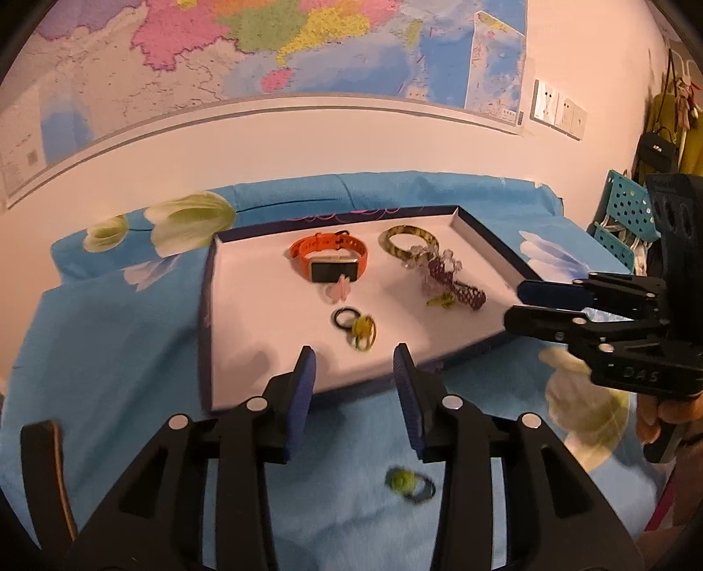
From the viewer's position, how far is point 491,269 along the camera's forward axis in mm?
280

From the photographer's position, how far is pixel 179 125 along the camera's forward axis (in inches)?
9.12

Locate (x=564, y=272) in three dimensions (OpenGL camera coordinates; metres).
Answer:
(0.290, 0.015, -0.288)

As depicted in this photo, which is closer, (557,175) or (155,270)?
(155,270)

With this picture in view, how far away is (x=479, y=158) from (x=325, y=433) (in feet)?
1.527

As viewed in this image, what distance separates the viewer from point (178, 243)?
294 millimetres

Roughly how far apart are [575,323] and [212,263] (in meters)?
0.277

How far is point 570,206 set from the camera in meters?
0.582

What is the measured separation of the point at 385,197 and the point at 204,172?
24.5cm

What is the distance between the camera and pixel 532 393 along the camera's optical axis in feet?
0.541

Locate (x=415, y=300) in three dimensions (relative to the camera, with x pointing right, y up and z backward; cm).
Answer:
(5.5, -1.5, -23.4)

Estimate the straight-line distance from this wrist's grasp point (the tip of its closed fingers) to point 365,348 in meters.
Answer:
0.063

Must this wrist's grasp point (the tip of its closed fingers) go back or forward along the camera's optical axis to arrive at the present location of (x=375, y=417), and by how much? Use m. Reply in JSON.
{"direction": "forward", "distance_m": 0.024}

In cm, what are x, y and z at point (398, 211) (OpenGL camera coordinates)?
(5.2, 8.3, -30.5)

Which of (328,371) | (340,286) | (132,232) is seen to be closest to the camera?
(328,371)

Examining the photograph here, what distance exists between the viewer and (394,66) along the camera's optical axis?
0.872ft

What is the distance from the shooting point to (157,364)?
0.161 metres

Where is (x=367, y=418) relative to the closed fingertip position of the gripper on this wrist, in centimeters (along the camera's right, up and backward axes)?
(0.9, -5.0, -2.3)

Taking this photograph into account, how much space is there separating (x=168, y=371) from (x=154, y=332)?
0.046m

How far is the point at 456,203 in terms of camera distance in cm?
40.5

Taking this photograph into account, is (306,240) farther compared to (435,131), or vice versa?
(435,131)

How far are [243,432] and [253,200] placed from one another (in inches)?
11.89

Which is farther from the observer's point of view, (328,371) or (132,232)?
(132,232)

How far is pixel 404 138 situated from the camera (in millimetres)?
343

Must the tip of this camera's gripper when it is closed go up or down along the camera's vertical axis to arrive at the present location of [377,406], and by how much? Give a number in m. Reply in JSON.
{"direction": "down", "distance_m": 0.044}

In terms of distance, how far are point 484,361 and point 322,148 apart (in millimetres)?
306

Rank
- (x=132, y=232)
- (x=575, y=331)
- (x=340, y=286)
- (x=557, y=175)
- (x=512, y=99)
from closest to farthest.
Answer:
(x=575, y=331) → (x=340, y=286) → (x=132, y=232) → (x=512, y=99) → (x=557, y=175)
